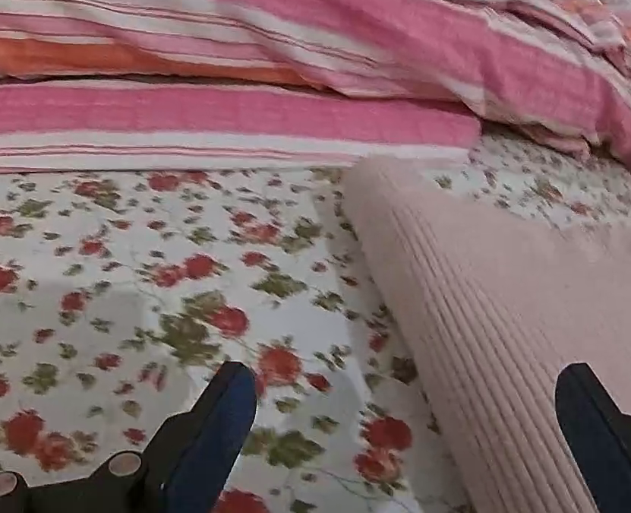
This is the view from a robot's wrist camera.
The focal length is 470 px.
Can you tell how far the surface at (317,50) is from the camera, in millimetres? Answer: 362 millimetres
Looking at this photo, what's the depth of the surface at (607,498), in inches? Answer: 2.7 inches
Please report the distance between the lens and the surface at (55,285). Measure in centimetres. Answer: 21.1 centimetres
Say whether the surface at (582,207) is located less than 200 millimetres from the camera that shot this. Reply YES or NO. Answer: NO
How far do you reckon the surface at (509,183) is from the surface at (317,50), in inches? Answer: 8.2 inches
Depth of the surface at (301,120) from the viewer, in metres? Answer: 0.366 metres
